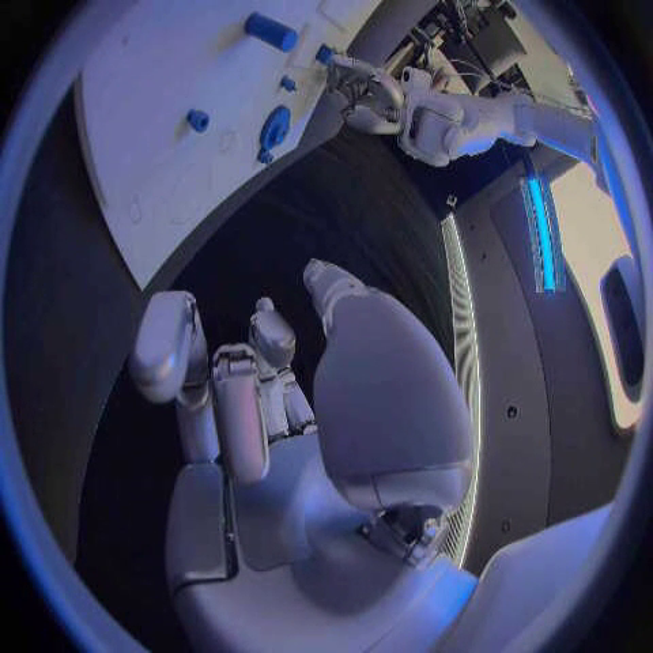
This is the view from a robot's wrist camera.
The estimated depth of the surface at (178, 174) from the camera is 12 centimetres.
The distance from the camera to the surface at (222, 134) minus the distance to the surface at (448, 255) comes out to -226 centimetres.
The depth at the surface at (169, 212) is 14 centimetres.
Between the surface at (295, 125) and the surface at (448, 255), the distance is 300 centimetres.
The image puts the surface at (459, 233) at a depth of 232 centimetres.
